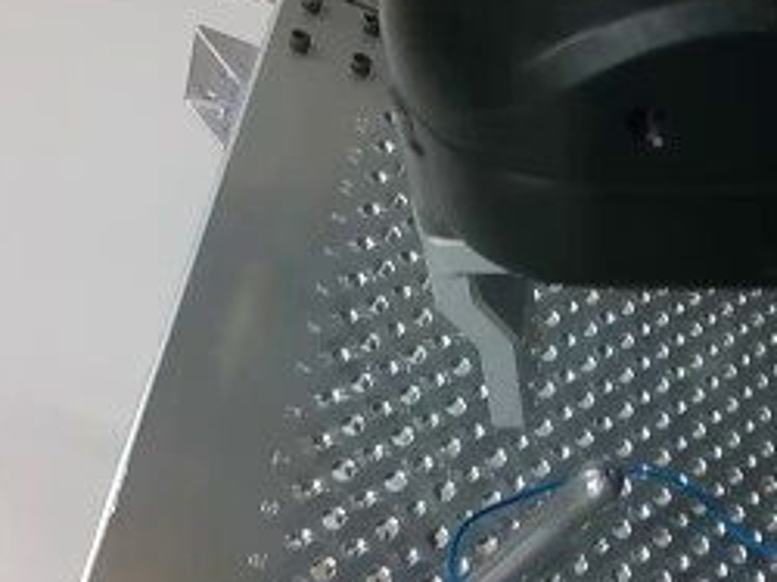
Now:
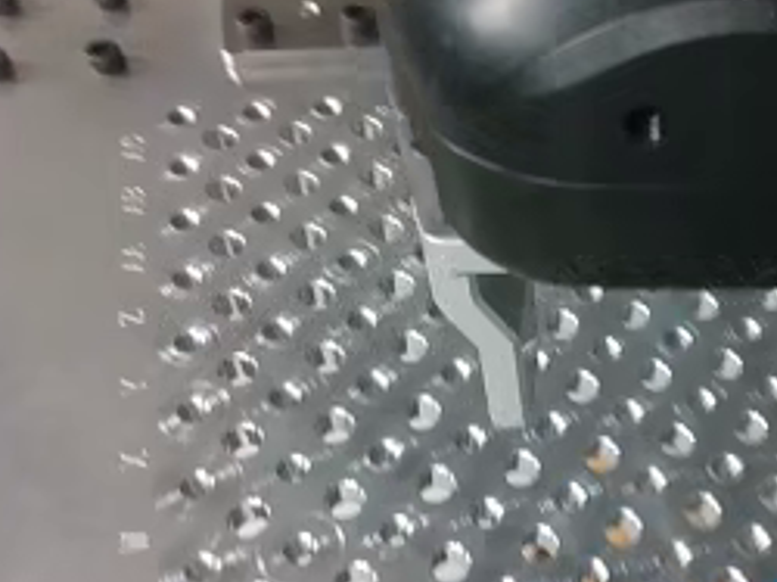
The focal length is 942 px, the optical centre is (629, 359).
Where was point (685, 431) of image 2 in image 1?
[590, 396]
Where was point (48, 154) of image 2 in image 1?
[318, 108]
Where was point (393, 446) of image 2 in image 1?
[446, 339]
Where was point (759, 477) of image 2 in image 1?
[617, 435]
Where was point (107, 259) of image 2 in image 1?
[335, 181]
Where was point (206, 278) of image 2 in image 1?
[381, 213]
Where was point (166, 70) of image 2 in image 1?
[392, 86]
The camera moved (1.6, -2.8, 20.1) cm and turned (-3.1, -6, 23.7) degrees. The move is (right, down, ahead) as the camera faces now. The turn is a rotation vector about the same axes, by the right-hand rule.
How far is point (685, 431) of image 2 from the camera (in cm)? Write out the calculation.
Match in image 1: (590, 396)
Lens distortion: small
With the camera's turn undone = (590, 396) rotated by (3.1, 6, -23.7) degrees = (694, 339)
Disparity in y = 339 - 431 = -92 px
Pixels from centre = 339 - 359 = -20 px
Depth = (focal length * move down - pixels from centre * move ahead) / disparity = (942 * (-2.8) - (-20) * 20.1) / (-92) = (-2637.6 - (-402)) / (-92) = -2235.6 / (-92) = 24.3 cm
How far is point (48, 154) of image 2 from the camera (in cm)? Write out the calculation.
Match in image 1: (318, 108)
Lens distortion: small
With the camera's turn undone = (318, 108) rotated by (3.1, 6, -23.7) degrees = (336, 188)
Disparity in x = 336 - 48 = 288 px
Pixels from centre = 336 - 629 = -293 px
Depth = (focal length * move right - pixels from centre * move ahead) / disparity = (942 * 1.6 - (-293) * 20.1) / 288 = (1507.2 - (-5889.3)) / 288 = 7396.5 / 288 = 25.7 cm
